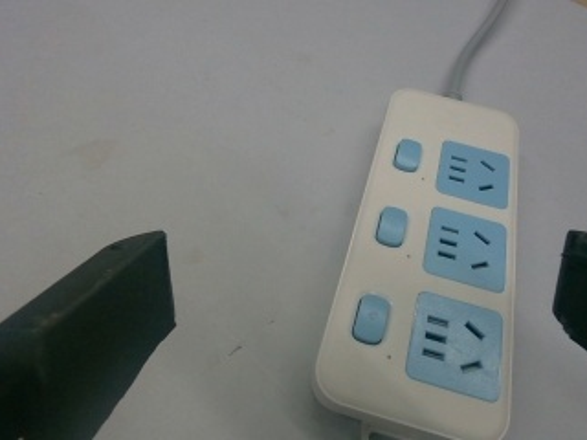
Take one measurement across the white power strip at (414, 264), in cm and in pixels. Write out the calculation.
Real size ≈ 7.2 cm
Edges: (346, 262), (514, 268)
Size in pixels = √((514 - 346)² + (268 - 262)²) = 168 px
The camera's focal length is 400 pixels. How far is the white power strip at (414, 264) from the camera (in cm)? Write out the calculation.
Depth = focal length × real size / size in pixels = 400 × 7.2 / 168 = 17.1 cm
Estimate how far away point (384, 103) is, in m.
0.256
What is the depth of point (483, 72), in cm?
28.0
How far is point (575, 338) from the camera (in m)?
0.087
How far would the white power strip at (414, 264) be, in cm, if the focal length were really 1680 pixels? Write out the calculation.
Depth = focal length × real size / size in pixels = 1680 × 7.2 / 168 = 72.0 cm
